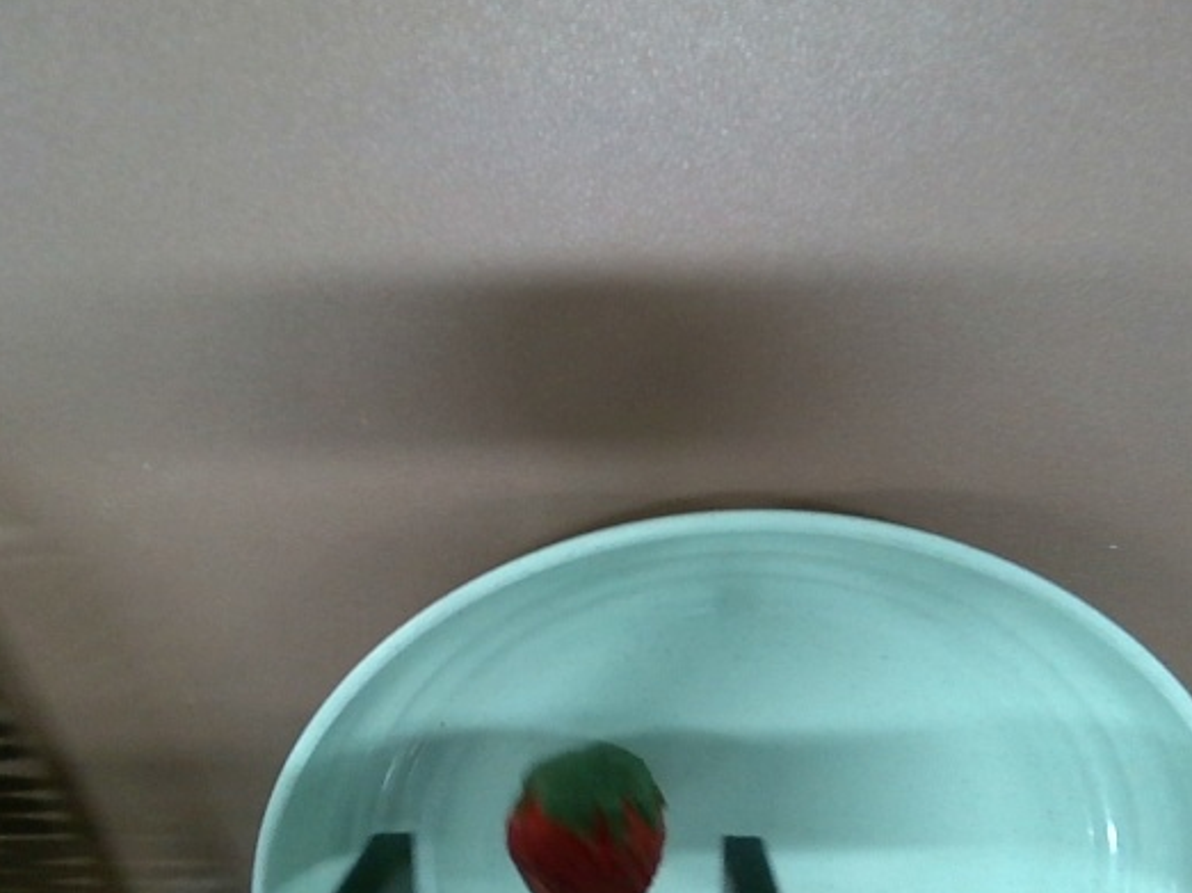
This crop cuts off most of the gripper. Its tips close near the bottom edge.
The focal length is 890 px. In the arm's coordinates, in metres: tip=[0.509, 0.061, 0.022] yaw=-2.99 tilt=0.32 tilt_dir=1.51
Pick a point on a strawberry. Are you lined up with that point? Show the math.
Strawberry: pixel (585, 821)
Spot straight below the gripper: (573, 832)
Offset right in the picture ≈ 0.003 m
Offset up in the picture ≈ 0.001 m
Picture right, in the arm's axes = (cos(yaw), sin(yaw)) = (cos(-2.99), sin(-2.99)) = (-0.989, -0.151)
Picture up, in the arm's axes = (-sin(yaw), cos(yaw)) = (0.151, -0.989)
Move = offset right * picture right + offset up * picture up = 0.003 * (-0.989, -0.151) + 0.001 * (0.151, -0.989) = (-0.003, -0.001) m
Target = tip + move = (0.509, 0.061) + (-0.003, -0.001) = (0.506, 0.060) m
Length of the move = sqrt((-0.003)^2 + (-0.001)^2) = 0.003 m
Lined up (within 0.02 m)? 0.003 < 0.02, so yes
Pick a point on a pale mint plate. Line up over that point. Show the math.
Pale mint plate: pixel (976, 784)
Spot straight below the gripper: (573, 832)
Offset right in the picture ≈ 0.082 m
Offset up in the picture ≈ 0.004 m
Picture right, in the arm's axes = (cos(yaw), sin(yaw)) = (cos(-2.99), sin(-2.99)) = (-0.989, -0.151)
Picture up, in the arm's axes = (-sin(yaw), cos(yaw)) = (0.151, -0.989)
Move = offset right * picture right + offset up * picture up = 0.082 * (-0.989, -0.151) + 0.004 * (0.151, -0.989) = (-0.080, -0.016) m
Target = tip + move = (0.509, 0.061) + (-0.080, -0.016) = (0.429, 0.045) m
Length of the move = sqrt((-0.080)^2 + (-0.016)^2) = 0.082 m
Already lined up (within 0.02 m)? 0.082 >= 0.02, so no
